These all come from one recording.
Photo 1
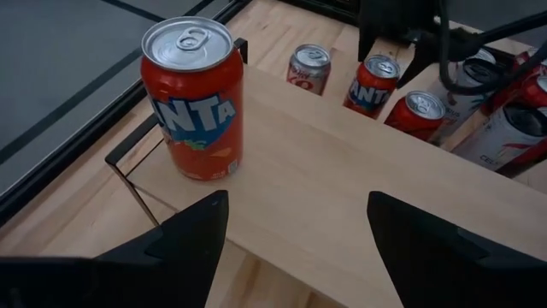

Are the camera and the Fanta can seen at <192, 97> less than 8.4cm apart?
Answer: No
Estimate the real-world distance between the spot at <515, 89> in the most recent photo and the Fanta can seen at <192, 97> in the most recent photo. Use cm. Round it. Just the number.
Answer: 57
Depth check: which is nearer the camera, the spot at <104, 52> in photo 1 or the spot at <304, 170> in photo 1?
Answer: spot at <304, 170> in photo 1
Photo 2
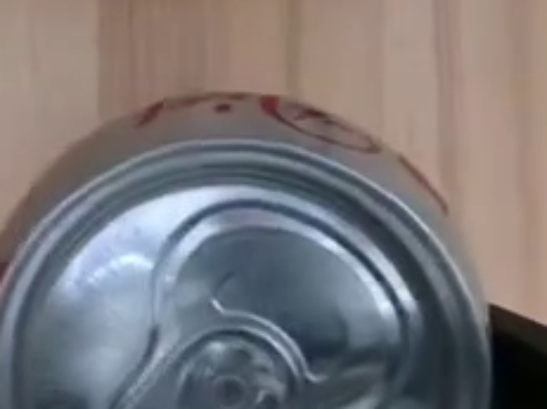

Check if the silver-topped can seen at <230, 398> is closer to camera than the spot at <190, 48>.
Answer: Yes
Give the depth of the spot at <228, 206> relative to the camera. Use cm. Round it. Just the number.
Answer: 9
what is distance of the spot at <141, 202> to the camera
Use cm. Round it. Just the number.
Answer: 9
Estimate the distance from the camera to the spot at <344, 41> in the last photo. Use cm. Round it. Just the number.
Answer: 20
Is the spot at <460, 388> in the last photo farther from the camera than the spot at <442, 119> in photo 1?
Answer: No
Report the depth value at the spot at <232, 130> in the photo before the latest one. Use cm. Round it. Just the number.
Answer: 20
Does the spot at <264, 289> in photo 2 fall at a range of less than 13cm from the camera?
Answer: Yes
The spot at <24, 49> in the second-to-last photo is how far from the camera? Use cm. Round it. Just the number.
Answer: 169
